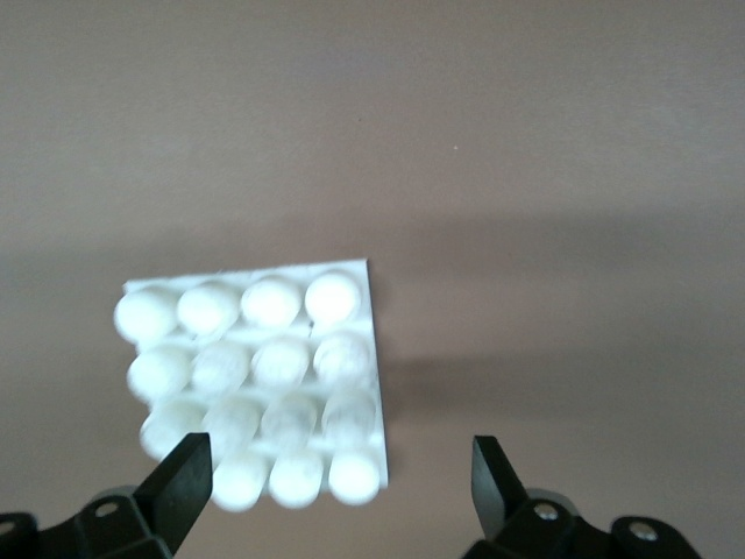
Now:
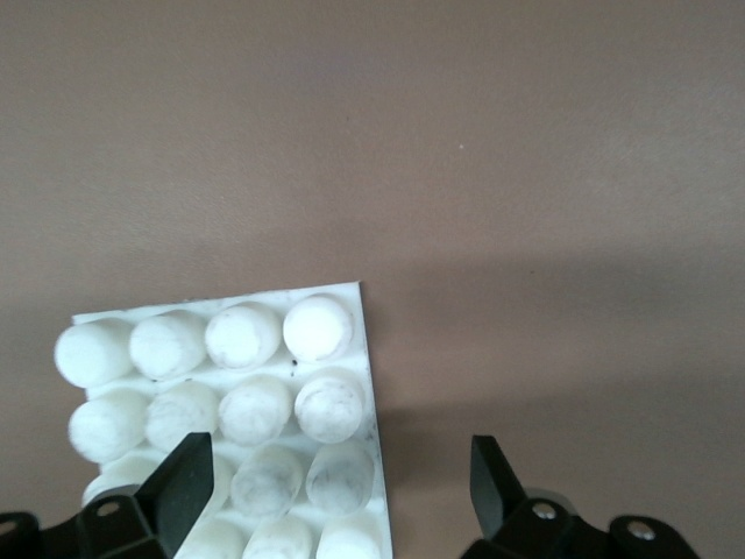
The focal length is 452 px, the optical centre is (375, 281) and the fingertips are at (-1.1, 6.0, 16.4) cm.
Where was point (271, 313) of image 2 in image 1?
[295, 286]
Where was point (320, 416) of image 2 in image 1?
[334, 370]
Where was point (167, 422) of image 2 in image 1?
[208, 372]
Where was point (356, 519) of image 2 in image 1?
[361, 449]
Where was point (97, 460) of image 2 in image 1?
[150, 401]
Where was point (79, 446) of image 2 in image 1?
[135, 390]
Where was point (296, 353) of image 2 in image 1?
[314, 318]
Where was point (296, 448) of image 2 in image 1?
[313, 393]
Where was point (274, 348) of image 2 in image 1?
[296, 313]
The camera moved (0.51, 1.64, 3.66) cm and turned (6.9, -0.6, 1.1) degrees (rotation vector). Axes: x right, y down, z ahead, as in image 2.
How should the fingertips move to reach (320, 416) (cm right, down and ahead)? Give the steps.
Match in image 1: (334, 370)
Lens distortion: small
With the camera's turn undone = (334, 370) rotated by (-6.9, 0.6, -1.1) degrees = (340, 429)
Disparity in x = 340 − 320 = 20 px
Pixels from centre = 340 − 375 = -35 px
Depth = (focal length × move right − pixels from centre × move ahead) / disparity = (452 × 0.51 − (-35) × 3.66) / 20 = (230.52 − (-128.1)) / 20 = 358.62 / 20 = 17.9 cm
Right of the camera = (x − centre x) × depth / focal length = (320 − 375) × 17.9 / 452 = -2.2 cm
Down from the camera = (y − centre y) × depth / focal length = (416 − 281) × 17.9 / 452 = 5.3 cm
From the fingertips = (right, down, depth) − fingertips = (-2.2, 5.3, 17.9) − (-1.1, 6.0, 16.4) = (-1.1, -0.7, 1.5) cm
Between the fingers? no
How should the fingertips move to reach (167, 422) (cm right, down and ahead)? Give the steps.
Match in image 1: (208, 372)
Lens distortion: small
With the camera's turn undone = (208, 372) rotated by (-6.9, 0.6, -1.1) degrees = (210, 433)
Disparity in x = 210 − 167 = 43 px
Pixels from centre = 210 − 375 = -165 px
Depth = (focal length × move right − pixels from centre × move ahead) / disparity = (452 × 0.51 − (-165) × 3.66) / 43 = (230.52 − (-603.9)) / 43 = 834.42 / 43 = 19.4 cm
Right of the camera = (x − centre x) × depth / focal length = (167 − 375) × 19.4 / 452 = -8.9 cm
Down from the camera = (y − centre y) × depth / focal length = (422 − 281) × 19.4 / 452 = 6.1 cm
From the fingertips = (right, down, depth) − fingertips = (-8.9, 6.1, 19.4) − (-1.1, 6.0, 16.4) = (-7.8, 0.1, 3.0) cm
Between the fingers? no
